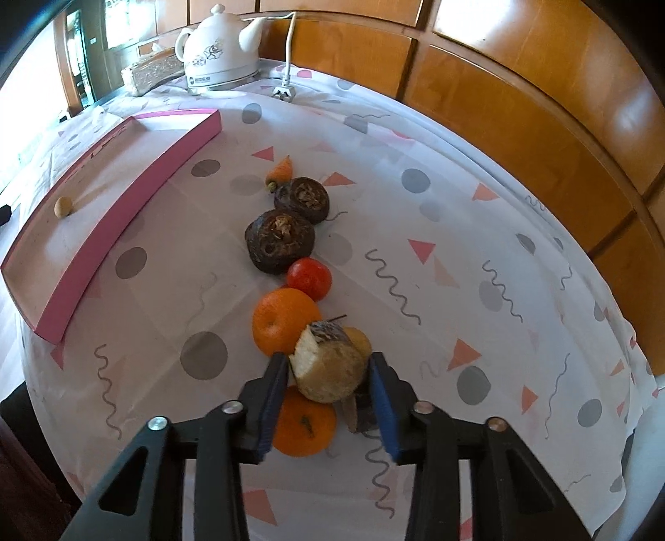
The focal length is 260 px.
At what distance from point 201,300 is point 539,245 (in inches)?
12.87

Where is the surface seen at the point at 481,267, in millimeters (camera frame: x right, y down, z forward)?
(147, -21, 213)

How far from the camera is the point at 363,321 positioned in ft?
0.570

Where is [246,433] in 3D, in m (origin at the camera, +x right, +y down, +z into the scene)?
(-0.024, 0.043, 0.065)

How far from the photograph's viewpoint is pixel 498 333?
18.4 cm

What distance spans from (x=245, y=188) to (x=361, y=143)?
0.456 ft

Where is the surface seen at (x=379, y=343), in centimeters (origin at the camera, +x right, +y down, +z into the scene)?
(3.5, 3.6, 16.8)

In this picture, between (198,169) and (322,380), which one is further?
(198,169)

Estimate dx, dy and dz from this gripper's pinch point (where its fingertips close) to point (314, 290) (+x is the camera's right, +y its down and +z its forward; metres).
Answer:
(-0.009, -0.036, 0.029)

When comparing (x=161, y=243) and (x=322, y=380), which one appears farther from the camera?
(x=161, y=243)

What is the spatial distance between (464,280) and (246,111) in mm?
328

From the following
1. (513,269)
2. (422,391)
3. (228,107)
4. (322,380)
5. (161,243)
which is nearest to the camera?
(322,380)

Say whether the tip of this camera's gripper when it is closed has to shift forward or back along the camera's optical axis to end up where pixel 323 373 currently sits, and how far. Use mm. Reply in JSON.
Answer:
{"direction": "back", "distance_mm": 26}

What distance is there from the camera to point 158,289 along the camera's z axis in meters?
0.159

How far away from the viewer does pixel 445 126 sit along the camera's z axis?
0.974ft

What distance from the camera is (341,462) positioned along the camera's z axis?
0.128 meters

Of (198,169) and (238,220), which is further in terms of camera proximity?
(198,169)

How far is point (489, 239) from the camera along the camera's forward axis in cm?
22.3

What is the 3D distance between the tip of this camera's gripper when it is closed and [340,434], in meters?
0.051

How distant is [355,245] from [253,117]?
0.758 ft

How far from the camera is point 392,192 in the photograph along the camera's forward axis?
0.239 metres

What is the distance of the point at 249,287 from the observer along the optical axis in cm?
17.1

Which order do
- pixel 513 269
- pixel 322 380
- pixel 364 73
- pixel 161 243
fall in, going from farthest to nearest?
pixel 364 73 → pixel 513 269 → pixel 161 243 → pixel 322 380

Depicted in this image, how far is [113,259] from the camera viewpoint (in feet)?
0.529

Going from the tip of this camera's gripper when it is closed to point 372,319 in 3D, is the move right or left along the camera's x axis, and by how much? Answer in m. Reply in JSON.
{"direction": "right", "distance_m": 0.030}

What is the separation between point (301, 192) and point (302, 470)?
0.642 feet

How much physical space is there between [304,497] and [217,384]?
8.7 cm
